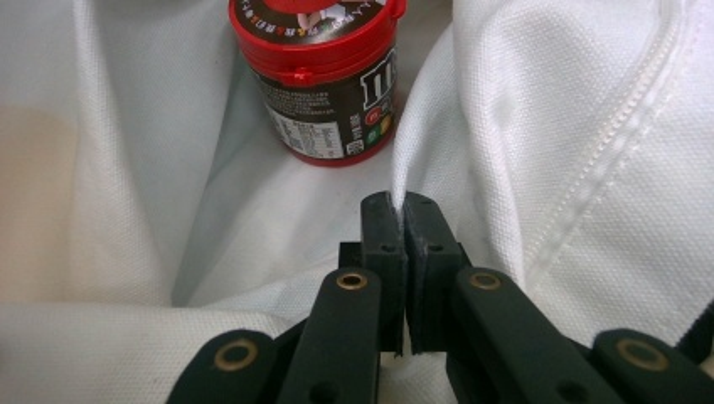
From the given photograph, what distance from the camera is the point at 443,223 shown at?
8.6 centimetres

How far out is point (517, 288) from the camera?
0.221 ft

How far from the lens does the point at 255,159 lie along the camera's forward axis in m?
0.190

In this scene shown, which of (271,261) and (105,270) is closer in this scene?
(105,270)

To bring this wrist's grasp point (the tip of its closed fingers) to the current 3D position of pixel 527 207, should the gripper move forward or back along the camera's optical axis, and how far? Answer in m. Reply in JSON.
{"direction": "back", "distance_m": 0.026}

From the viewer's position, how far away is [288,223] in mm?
172

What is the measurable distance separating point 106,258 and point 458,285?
0.109m

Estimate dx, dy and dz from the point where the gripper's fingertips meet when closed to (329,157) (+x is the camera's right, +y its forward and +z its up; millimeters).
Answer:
(-23, 63, 29)

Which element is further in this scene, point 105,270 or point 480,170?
point 105,270

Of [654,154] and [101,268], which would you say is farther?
[101,268]

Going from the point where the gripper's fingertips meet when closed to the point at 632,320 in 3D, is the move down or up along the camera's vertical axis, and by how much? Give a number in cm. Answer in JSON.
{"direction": "down", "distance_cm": 1.9}

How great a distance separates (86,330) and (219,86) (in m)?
0.119

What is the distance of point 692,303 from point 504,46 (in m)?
0.068

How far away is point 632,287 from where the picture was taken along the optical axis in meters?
0.080

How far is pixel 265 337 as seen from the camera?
0.061 metres

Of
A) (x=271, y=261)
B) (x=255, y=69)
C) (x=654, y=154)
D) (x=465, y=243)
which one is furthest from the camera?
(x=271, y=261)

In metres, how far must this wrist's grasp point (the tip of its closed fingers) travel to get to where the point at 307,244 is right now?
0.063

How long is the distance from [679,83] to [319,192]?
13.7 centimetres

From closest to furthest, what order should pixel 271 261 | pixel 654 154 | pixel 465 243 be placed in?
pixel 654 154 → pixel 465 243 → pixel 271 261

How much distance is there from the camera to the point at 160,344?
0.081 meters

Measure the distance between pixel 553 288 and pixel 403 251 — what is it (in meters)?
0.039

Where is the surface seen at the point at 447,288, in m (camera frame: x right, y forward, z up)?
(0.019, 0.077, -0.018)

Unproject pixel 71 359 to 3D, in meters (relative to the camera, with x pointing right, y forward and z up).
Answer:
(-0.063, 0.080, -0.035)

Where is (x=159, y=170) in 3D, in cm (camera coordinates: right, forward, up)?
(-7.8, 14.3, 1.2)

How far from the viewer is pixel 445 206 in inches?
3.92

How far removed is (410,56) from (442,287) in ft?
0.568

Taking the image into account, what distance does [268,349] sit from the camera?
0.058 meters
